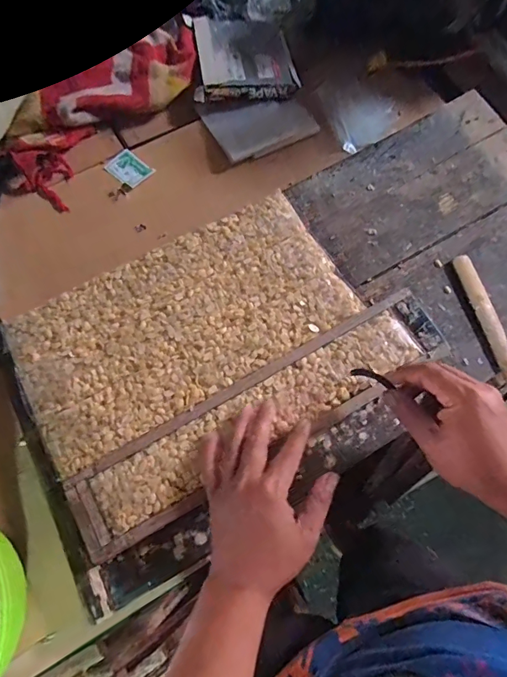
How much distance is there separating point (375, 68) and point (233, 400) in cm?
57.8

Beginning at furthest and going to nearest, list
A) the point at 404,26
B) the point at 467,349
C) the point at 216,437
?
the point at 404,26
the point at 467,349
the point at 216,437

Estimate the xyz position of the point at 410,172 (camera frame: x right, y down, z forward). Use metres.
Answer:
(0.218, -0.231, 0.582)

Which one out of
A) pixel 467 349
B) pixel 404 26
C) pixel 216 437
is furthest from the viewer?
pixel 404 26

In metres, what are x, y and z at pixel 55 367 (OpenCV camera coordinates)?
(-0.216, 0.032, 0.455)

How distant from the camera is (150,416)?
1.435 ft

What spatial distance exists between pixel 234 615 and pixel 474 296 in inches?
17.22

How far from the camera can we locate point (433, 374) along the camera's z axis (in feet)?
1.205

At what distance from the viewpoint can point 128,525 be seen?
0.405 metres

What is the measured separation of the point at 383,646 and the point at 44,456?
1.184 ft

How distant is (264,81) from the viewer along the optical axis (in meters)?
0.638

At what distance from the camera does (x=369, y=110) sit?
25.64 inches

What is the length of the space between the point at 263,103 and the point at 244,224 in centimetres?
24.6

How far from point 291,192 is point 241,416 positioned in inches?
12.42

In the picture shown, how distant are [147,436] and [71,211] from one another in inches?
13.61

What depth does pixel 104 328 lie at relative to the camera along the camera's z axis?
1.550 ft

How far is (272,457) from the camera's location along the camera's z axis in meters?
0.392

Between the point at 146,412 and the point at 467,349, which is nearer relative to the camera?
the point at 146,412

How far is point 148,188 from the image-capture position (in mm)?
601

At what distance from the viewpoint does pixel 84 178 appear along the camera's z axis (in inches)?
23.71

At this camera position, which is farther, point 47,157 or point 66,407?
point 47,157

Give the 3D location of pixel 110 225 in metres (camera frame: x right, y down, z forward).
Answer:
(-0.197, -0.155, 0.575)
